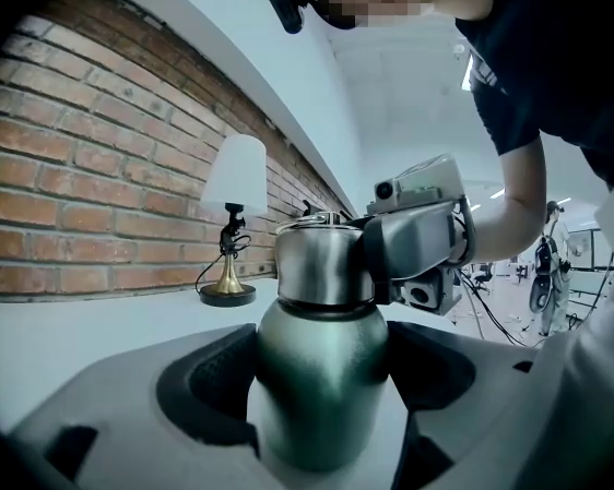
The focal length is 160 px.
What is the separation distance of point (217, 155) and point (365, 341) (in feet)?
1.44

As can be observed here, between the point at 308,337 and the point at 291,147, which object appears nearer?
the point at 308,337

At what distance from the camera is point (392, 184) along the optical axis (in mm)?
153

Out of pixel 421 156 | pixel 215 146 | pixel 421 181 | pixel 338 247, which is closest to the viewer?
pixel 338 247

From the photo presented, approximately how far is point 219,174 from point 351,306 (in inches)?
14.49

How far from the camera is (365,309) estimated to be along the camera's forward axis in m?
0.08

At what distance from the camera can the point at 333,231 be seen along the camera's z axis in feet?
0.25

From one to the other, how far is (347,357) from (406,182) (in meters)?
0.16

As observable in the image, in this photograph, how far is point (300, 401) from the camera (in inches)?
2.55

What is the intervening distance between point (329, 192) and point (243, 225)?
1233 mm

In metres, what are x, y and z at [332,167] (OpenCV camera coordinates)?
(0.174, -0.552, 1.103)

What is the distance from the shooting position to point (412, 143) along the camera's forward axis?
7.300ft

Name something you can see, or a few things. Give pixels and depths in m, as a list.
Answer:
- travel cup [322, 348]: 0.069 m

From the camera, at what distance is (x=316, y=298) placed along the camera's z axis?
0.256 ft

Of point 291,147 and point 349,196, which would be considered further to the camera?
point 349,196

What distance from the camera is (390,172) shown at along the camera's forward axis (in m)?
2.43

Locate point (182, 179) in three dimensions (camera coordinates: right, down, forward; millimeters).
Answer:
(-339, -177, 386)

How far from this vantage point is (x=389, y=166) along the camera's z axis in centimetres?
242.7
